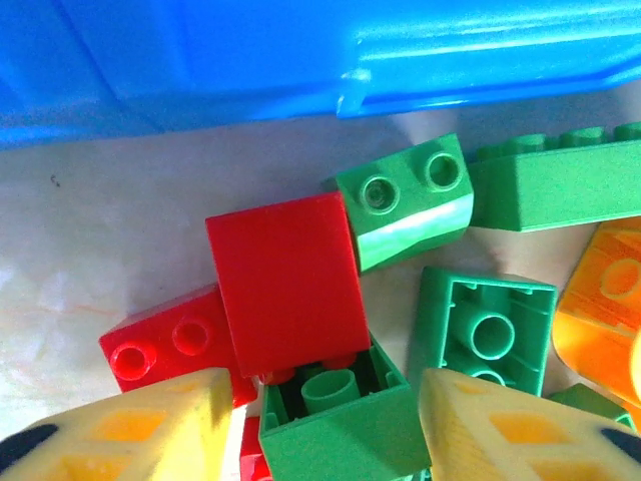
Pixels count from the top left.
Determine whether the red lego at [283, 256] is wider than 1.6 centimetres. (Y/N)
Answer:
Y.
